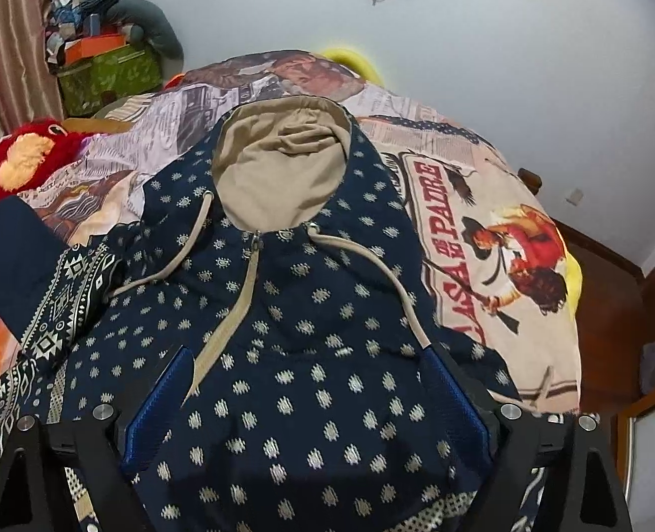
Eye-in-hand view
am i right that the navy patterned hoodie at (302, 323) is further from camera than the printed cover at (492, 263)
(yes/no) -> no
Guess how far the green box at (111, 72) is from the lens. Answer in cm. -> About 94.7 cm from the camera.
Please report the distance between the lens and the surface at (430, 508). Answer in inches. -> Approximately 5.4 in.
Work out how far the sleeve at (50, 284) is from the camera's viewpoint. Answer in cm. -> It's about 24.6 cm away.
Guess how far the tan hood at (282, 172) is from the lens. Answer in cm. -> Close to 30.9 cm.
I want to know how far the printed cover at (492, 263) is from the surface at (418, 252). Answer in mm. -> About 123 mm.
